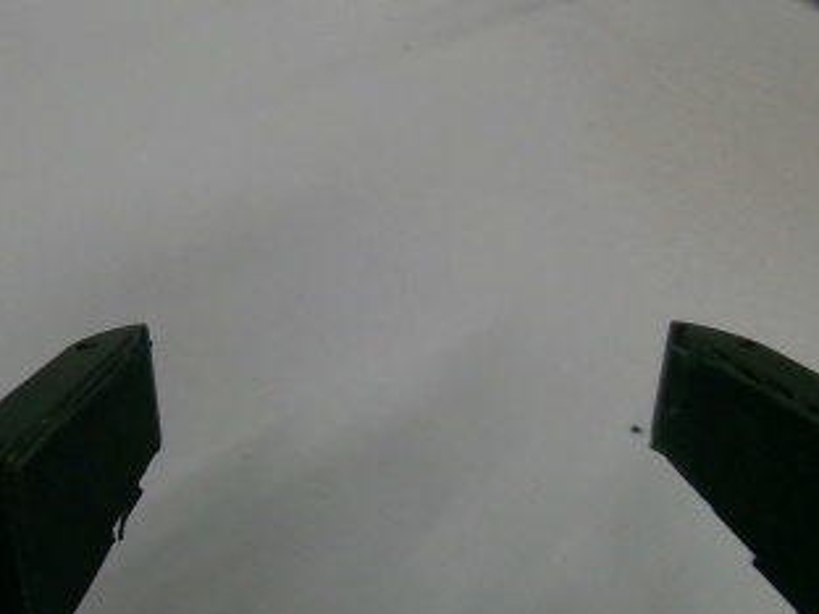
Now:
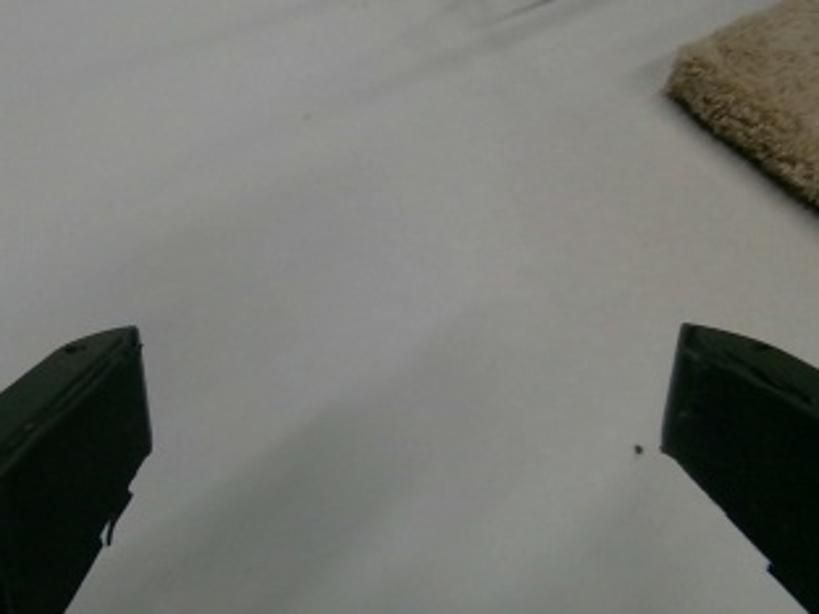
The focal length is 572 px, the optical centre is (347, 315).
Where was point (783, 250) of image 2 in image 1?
out of view
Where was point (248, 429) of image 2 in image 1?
[412, 271]
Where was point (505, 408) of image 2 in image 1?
[634, 264]
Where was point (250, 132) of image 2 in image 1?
[373, 52]
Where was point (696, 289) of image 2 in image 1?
[787, 184]
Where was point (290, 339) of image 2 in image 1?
[437, 206]
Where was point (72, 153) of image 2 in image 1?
[218, 61]
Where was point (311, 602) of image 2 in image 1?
[491, 401]
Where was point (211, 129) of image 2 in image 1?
[338, 48]
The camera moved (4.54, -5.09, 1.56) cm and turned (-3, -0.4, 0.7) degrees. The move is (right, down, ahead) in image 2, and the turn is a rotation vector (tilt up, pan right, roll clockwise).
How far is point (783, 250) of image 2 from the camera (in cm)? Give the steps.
In image 1: out of view, so can't triangulate
Depth by eye ≈ 19.4 cm
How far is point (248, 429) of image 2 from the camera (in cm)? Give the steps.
In image 1: (412, 271)
Lens distortion: small
Without the rotation = (412, 271) rotated by (3, 0.4, -0.7) degrees = (416, 240)
Parallax in y = 240 − 429 = -189 px
Pixels from centre = 240 − 315 = -75 px
Depth = (focal length × move down − pixels from centre × move ahead) / parallax = (572 × (-5.09) − (-75) × 1.56) / (-189) = (-2911.48 − (-117)) / (-189) = -2794.48 / (-189) = 14.8 cm
